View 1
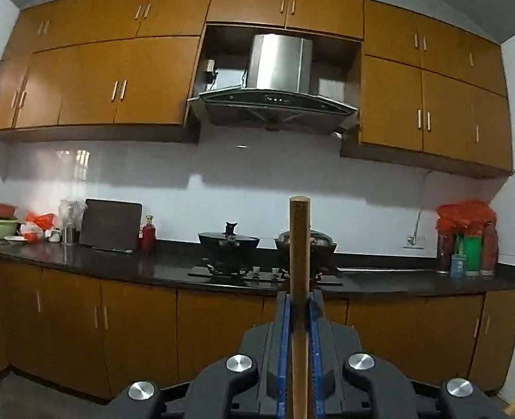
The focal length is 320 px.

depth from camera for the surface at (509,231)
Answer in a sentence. It's roughly 1.59 meters from the lens.
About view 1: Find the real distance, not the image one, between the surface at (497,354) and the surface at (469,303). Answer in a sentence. My estimate is 0.47 meters.
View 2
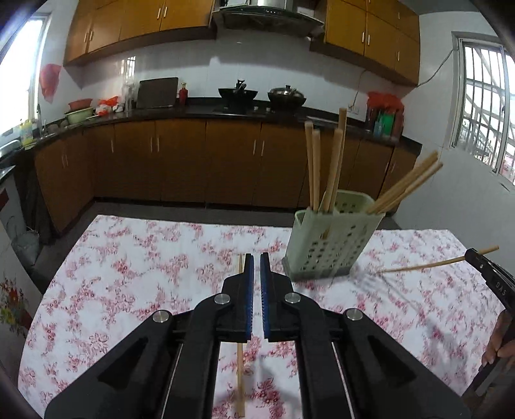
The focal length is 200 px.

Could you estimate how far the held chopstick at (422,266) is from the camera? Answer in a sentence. The held chopstick at (422,266) sits about 0.36 meters away.
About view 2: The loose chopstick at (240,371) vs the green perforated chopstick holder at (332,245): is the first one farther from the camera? No.
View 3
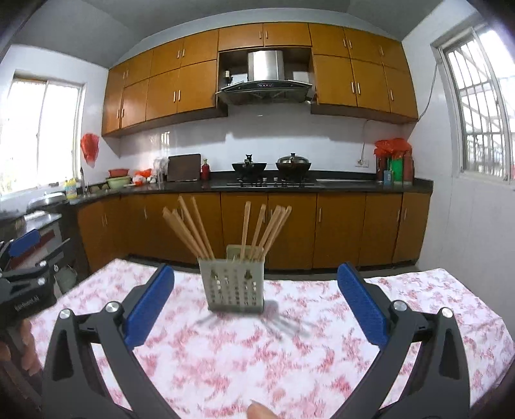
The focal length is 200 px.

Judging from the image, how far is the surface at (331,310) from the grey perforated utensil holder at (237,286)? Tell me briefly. 0.23 meters or so.
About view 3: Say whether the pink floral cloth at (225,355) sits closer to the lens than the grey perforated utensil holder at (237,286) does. Yes.
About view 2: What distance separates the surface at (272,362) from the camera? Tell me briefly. Close to 0.20 meters.
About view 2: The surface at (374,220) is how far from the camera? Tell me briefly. Around 0.26 meters.
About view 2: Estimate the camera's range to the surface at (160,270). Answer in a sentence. I'd estimate 0.30 meters.
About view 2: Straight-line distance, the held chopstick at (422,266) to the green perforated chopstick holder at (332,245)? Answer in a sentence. They're about 0.33 meters apart.
